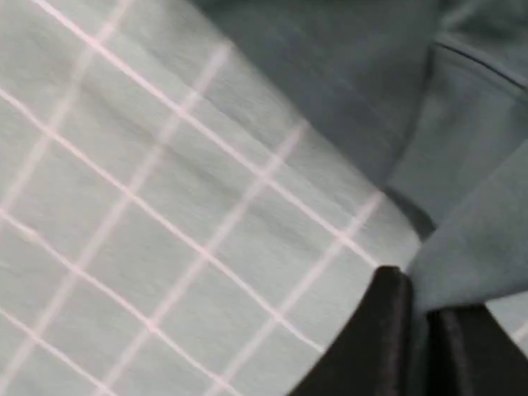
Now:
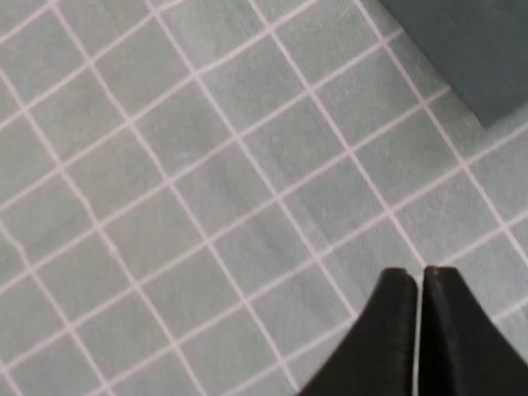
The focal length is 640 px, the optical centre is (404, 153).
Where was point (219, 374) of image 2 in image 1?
[206, 337]
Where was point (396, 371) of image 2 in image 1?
on the gripper
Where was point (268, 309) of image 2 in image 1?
[232, 250]
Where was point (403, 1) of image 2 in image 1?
out of view
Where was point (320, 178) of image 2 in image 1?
[228, 69]
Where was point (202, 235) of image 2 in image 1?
[117, 186]
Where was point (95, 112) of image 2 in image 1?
out of view
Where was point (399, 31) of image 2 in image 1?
out of view
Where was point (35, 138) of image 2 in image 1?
out of view
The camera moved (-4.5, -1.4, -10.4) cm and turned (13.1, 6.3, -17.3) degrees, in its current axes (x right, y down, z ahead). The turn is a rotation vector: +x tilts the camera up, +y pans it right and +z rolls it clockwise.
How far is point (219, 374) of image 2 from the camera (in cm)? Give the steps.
Match in image 1: (206, 337)
Lens distortion: small
Without the rotation = (206, 337) rotated by (-13.1, -6.3, 17.3) degrees = (28, 429)
Shift in x = 28 − 219 = -191 px
Pixels from centre = 28 − 404 = -376 px
Depth = (focal length × move right − pixels from centre × move ahead) ÷ shift = (640 × (-4.5) − (-376) × (-10.4)) ÷ (-191) = (-2880 − 3910.4) ÷ (-191) = -6790.4 ÷ (-191) = 35.6 cm
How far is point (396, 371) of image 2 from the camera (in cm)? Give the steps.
Match in image 1: it moves with the camera, so can't triangulate
Depth ≈ 8.0 cm
